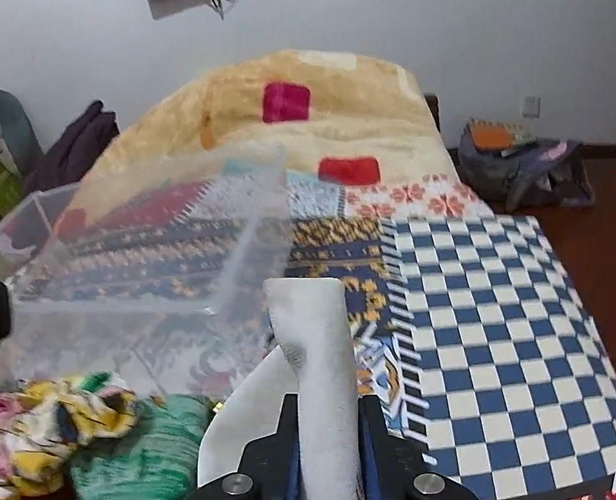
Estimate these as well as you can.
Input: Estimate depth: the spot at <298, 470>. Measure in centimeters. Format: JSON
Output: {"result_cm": 8.2}
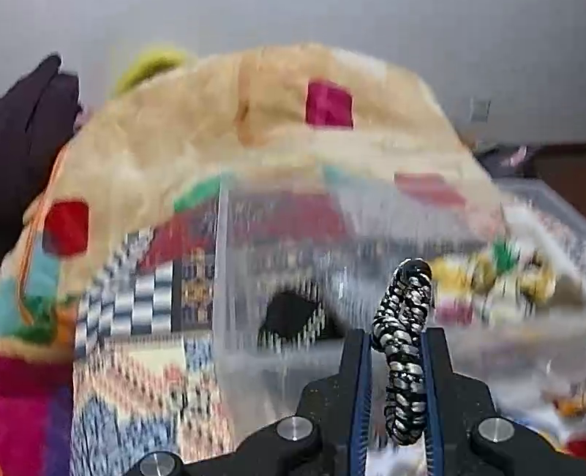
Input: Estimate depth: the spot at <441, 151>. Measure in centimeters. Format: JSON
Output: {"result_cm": 74.7}
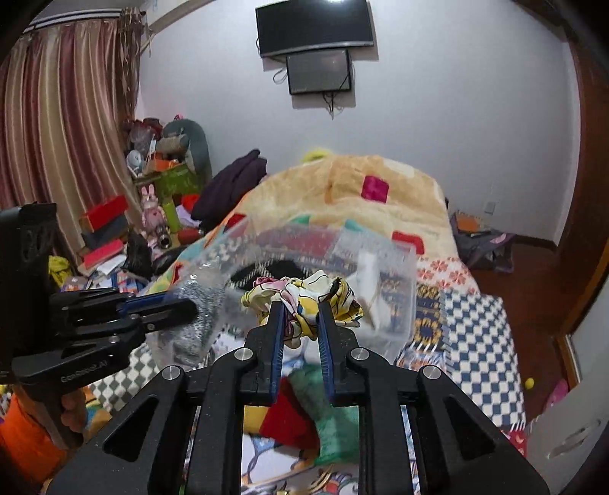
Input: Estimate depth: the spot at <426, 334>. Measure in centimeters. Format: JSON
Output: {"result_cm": 25.2}
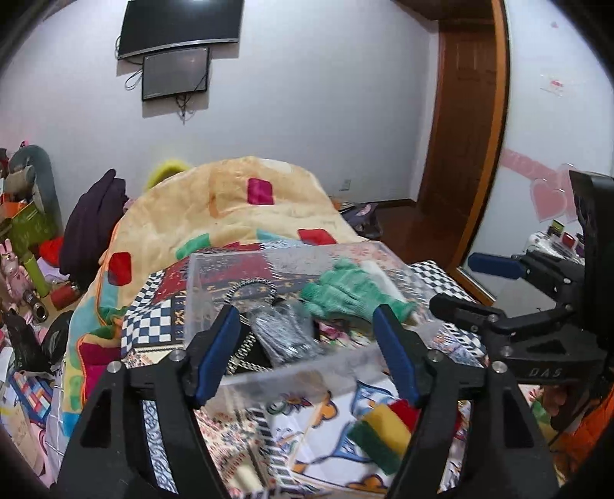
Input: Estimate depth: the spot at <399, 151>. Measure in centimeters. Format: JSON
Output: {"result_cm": 190.0}
